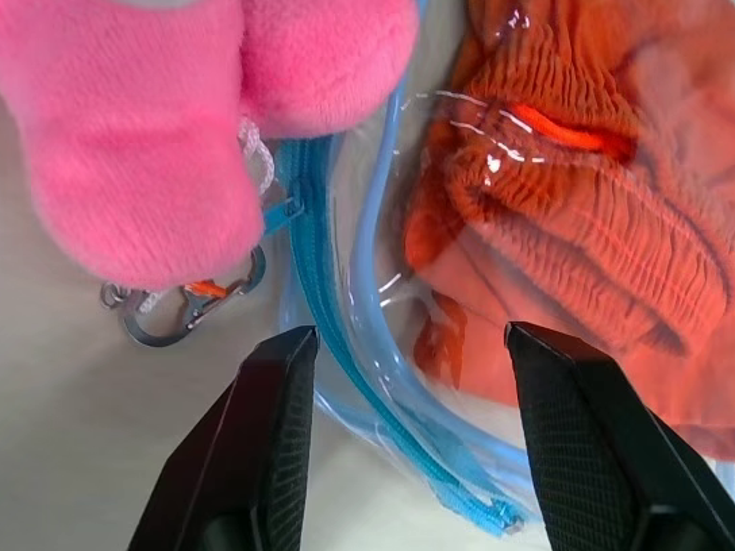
[request] If you stretched a string from the spot at pixel 208,258 straight to the spot at pixel 447,377, how long would it be?
[reply] approx. 3 inches
[request] What's nearer the camera in this picture, the spot at pixel 197,168 or the spot at pixel 610,66?
[reply] the spot at pixel 197,168
[request] Range to the spot at pixel 410,23?
[reply] approx. 4 inches
[request] Can you see whether the spot at pixel 447,377 or the spot at pixel 208,258 is farther from the camera?
[reply] the spot at pixel 447,377
